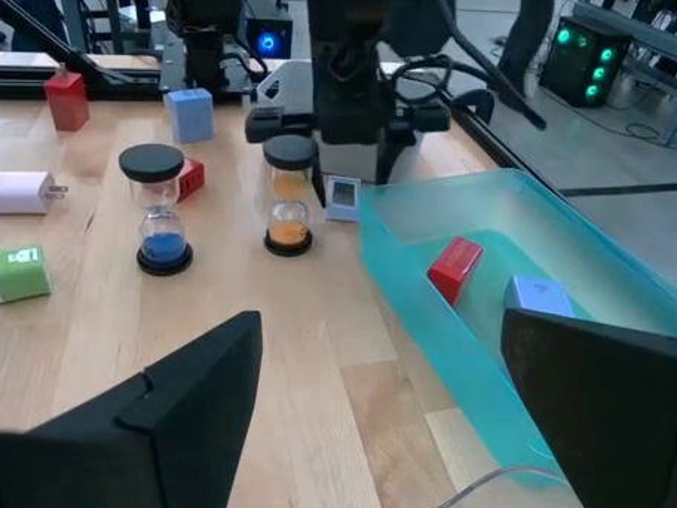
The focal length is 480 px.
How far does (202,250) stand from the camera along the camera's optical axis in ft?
1.43

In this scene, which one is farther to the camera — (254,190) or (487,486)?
(254,190)

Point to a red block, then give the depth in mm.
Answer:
(455, 265), 381 mm

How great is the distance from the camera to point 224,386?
83 mm

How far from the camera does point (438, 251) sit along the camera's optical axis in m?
0.47

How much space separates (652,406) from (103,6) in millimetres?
3440

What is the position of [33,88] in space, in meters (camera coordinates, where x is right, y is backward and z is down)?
(-0.404, -0.635, -0.219)

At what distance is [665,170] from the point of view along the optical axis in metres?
2.64

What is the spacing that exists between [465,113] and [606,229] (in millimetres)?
1717

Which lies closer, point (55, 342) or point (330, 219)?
point (55, 342)

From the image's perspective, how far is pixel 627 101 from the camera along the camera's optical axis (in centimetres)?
335.0

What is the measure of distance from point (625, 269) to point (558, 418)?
1.177 ft

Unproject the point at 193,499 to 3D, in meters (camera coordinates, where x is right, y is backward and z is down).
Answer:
(-0.021, -0.071, 0.036)

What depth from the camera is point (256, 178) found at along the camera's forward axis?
54.0 cm

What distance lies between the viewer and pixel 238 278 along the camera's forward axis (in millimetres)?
413

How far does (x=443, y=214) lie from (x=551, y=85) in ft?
11.39

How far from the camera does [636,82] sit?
10.916ft

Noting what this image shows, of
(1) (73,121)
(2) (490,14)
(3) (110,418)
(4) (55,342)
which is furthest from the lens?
(2) (490,14)

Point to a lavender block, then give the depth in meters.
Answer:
(539, 296), 0.390 meters
